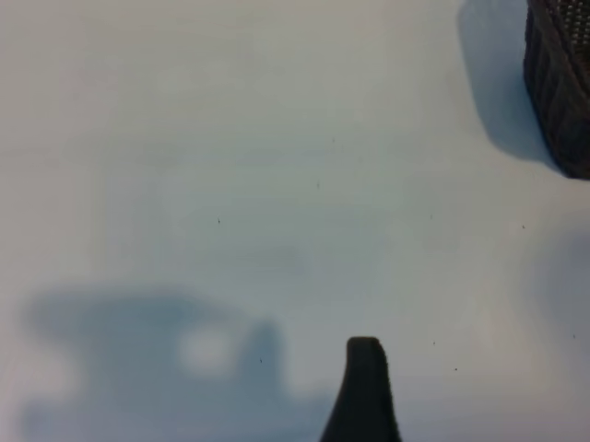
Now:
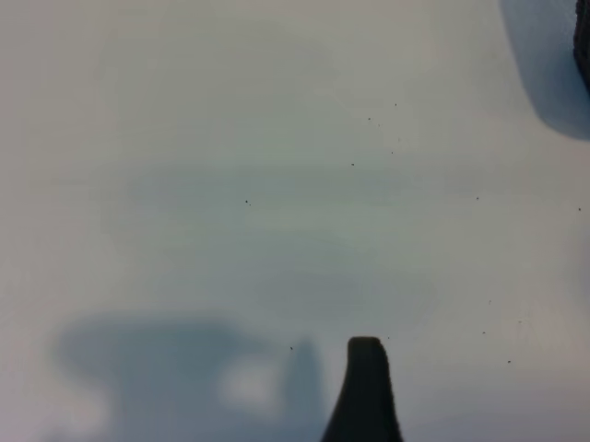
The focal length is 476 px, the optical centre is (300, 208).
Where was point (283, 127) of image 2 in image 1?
[256, 149]
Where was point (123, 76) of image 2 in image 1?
[104, 99]
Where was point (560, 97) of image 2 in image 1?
[508, 118]
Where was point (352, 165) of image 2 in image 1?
[319, 186]
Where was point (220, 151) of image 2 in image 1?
[198, 173]
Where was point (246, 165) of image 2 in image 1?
[222, 187]
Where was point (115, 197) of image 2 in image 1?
[101, 219]
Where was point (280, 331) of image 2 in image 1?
[255, 343]
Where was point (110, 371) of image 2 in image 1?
[102, 382]
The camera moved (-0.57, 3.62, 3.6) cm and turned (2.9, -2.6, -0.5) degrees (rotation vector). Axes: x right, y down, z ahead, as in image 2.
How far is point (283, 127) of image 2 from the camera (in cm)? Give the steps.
Match in image 1: (256, 149)
Lens distortion: small
With the camera's turn undone = (256, 149) rotated by (-2.9, 2.6, 0.5) degrees = (278, 173)
Disparity in y = 173 - 127 = 46 px
Pixels from centre = 173 - 208 = -35 px
Depth = (focal length * move down - pixels from centre * move ahead) / disparity = (476 * 3.62 - (-35) * 3.6) / 46 = (1723.12 - (-126)) / 46 = 1849.12 / 46 = 40.2 cm
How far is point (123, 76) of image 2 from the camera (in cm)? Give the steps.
Match in image 1: (104, 99)
Lens distortion: small
With the camera's turn undone = (104, 99) rotated by (-2.9, 2.6, 0.5) degrees = (131, 124)
Disparity in y = 124 - 76 = 48 px
Pixels from centre = 124 - 208 = -84 px
Depth = (focal length * move down - pixels from centre * move ahead) / disparity = (476 * 3.62 - (-84) * 3.6) / 48 = (1723.12 - (-302.4)) / 48 = 2025.52 / 48 = 42.2 cm
